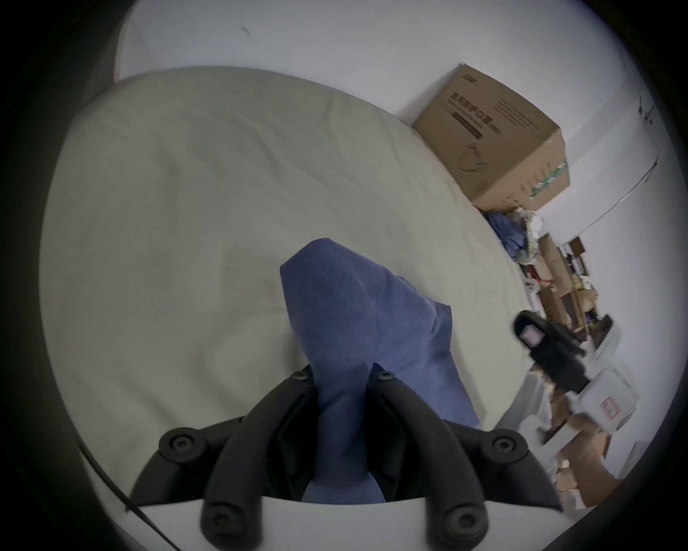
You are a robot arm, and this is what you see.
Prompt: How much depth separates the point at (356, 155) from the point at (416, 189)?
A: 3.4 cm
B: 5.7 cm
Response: B

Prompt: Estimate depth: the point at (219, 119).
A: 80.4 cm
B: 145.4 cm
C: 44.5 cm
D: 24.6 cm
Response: D

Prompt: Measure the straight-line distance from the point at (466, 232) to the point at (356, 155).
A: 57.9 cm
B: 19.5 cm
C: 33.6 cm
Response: C

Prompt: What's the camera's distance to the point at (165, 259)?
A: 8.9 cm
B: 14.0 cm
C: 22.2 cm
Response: B

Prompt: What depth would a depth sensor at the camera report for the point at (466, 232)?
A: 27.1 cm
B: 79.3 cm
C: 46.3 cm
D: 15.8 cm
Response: C

